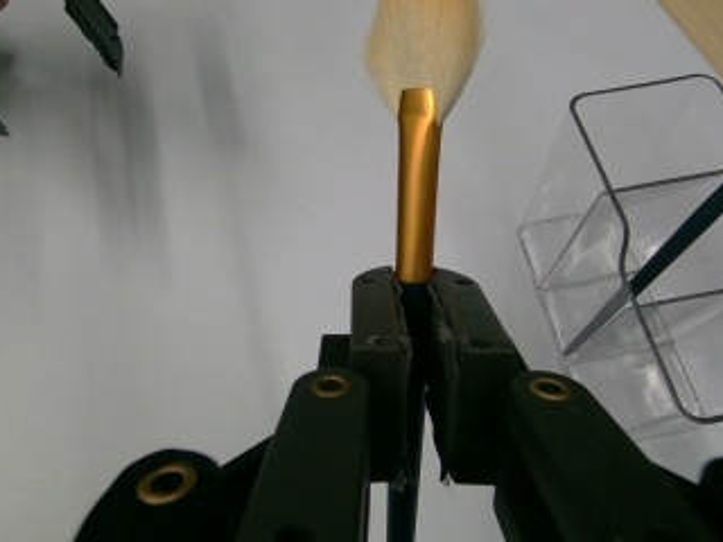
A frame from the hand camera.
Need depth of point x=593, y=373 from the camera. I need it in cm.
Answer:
about 22.3 cm
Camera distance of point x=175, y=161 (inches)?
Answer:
about 12.9 in
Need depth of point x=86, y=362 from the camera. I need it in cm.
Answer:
about 27.2 cm
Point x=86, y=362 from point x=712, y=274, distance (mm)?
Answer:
about 319 mm
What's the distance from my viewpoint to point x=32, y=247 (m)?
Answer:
about 0.306 m
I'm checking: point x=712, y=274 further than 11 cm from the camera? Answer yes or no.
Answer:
yes
